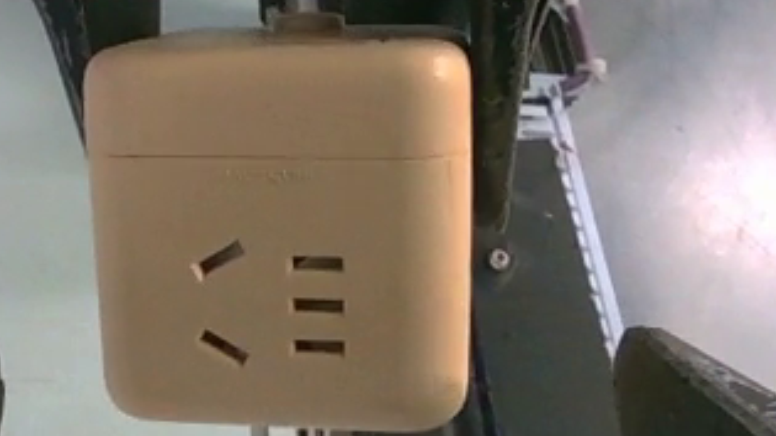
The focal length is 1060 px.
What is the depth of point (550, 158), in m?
0.510
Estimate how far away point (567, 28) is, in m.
0.561
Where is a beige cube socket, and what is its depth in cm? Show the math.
Location: (282, 225)
Endpoints: (277, 33), (277, 424)
Size in the image = 424 - 33 = 391 px
True size: about 5.8 cm
Distance from the camera = focal length * true size / size in the image = 1060 * 5.8 / 391 = 15.7 cm
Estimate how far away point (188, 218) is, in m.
0.153
